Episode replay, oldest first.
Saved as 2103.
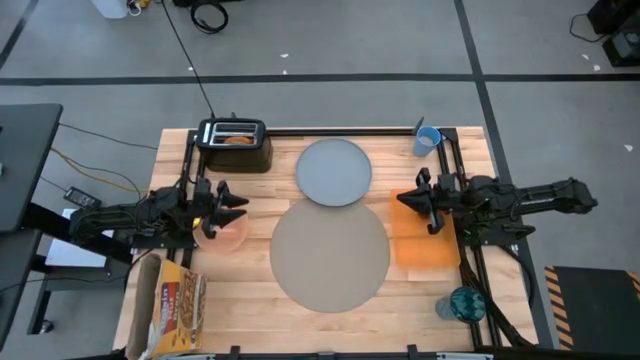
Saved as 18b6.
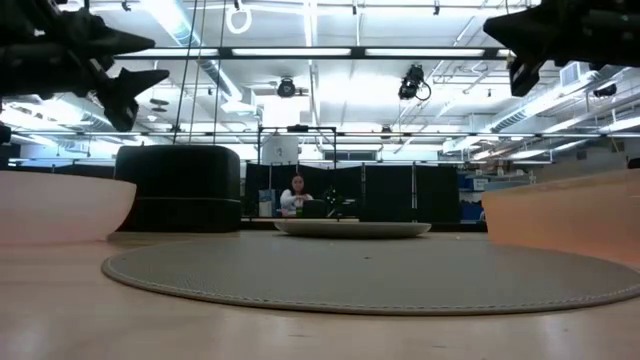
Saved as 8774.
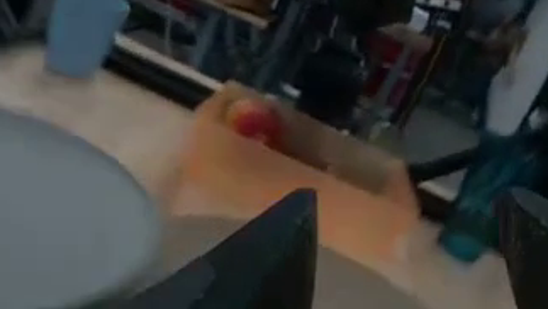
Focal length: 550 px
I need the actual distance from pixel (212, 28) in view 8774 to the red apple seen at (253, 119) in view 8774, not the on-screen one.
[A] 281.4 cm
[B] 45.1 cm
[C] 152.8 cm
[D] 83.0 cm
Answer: [A]
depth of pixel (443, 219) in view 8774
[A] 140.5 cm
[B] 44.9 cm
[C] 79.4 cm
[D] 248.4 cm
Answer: [C]
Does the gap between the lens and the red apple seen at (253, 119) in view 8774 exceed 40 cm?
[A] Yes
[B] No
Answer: [A]
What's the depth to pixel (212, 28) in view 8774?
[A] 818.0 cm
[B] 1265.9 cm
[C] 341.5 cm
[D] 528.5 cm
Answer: [C]
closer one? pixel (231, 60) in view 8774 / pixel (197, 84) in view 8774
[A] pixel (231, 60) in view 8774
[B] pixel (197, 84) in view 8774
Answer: [B]
